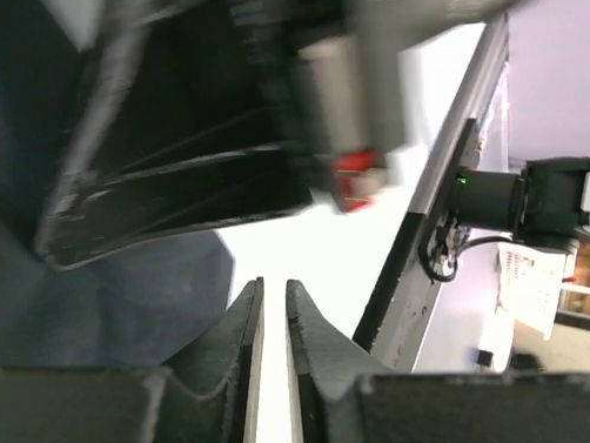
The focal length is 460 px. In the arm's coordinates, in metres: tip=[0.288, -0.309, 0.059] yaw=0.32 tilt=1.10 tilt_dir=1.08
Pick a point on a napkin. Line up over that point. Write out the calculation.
Napkin: pixel (39, 292)
Going straight down, the gripper lands at: (168, 267)
Offset right in the image ≈ -0.049 m
Offset up in the image ≈ 0.002 m
Image right, in the arm's axes = (cos(yaw), sin(yaw)) = (cos(0.32), sin(0.32)) = (0.949, 0.315)
Image up, in the arm's axes = (-sin(yaw), cos(yaw)) = (-0.315, 0.949)
Move = offset right · image right + offset up · image up = -0.049 · (0.949, 0.315) + 0.002 · (-0.315, 0.949) = (-0.047, -0.014) m
Goal = tip + move = (0.288, -0.309) + (-0.047, -0.014) = (0.241, -0.323) m
Distance to move = √((-0.047)² + (-0.014)²) = 0.049 m
Lined up before the move (within 0.02 m)? 0.049 ≥ 0.02, so no
